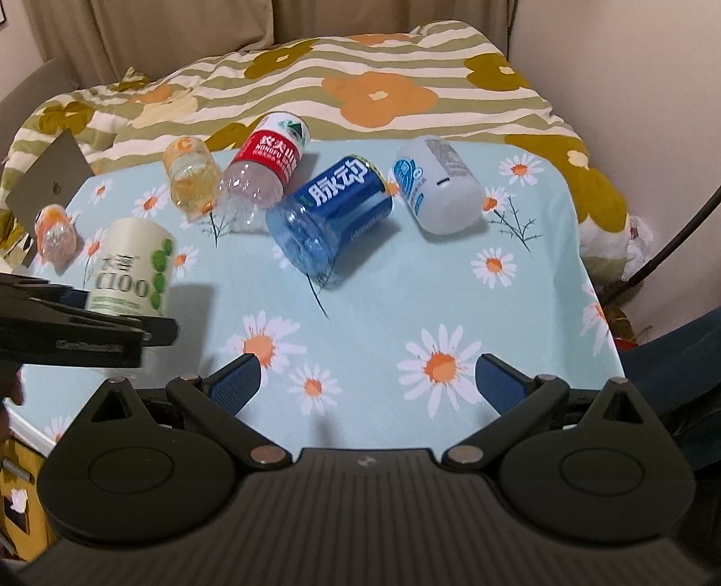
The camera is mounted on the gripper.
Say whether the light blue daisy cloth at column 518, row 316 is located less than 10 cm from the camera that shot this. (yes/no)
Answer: No
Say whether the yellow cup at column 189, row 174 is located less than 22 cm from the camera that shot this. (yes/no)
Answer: No
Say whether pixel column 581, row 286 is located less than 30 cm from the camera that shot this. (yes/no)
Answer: Yes
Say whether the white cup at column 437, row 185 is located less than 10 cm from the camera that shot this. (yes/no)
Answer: No
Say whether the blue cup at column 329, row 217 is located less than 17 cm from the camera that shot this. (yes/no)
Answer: No
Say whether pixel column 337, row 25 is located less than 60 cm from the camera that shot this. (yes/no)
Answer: No
